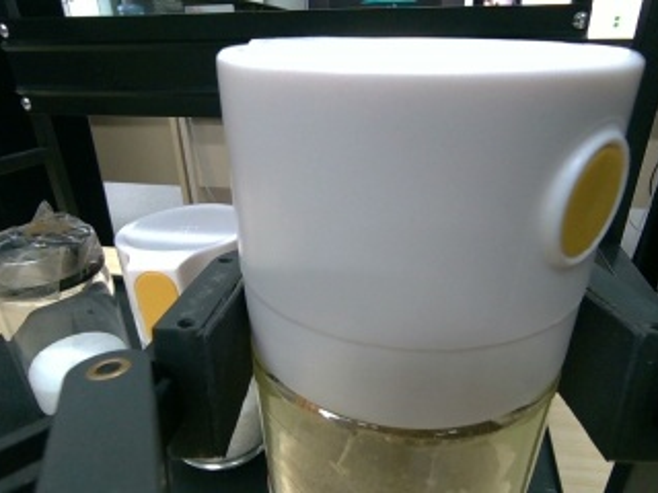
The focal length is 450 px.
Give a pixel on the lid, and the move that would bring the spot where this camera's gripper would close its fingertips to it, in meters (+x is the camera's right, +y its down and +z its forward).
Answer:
[414,206], offset (-0.007, -0.013, -0.069)

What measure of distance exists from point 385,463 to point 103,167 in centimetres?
198.9

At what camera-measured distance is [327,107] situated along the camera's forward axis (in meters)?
0.042

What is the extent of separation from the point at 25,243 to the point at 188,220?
0.330ft

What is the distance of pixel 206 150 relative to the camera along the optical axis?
5.553ft

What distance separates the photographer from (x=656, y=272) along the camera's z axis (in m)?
1.162

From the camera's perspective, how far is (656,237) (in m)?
1.128

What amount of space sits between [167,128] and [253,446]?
1.627m

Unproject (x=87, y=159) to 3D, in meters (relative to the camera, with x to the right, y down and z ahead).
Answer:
(-0.675, -0.245, 1.287)

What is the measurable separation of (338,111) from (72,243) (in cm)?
24.1

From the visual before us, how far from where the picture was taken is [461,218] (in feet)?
0.139

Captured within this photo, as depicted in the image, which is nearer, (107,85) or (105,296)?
(105,296)

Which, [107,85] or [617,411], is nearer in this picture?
[617,411]

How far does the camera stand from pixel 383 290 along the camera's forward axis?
0.157ft

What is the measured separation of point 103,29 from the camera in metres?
0.312

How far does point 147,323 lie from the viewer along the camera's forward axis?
174 millimetres

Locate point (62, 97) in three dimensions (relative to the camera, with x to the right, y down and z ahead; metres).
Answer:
(-0.199, -0.112, 0.344)

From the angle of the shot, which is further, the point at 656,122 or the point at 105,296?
the point at 656,122
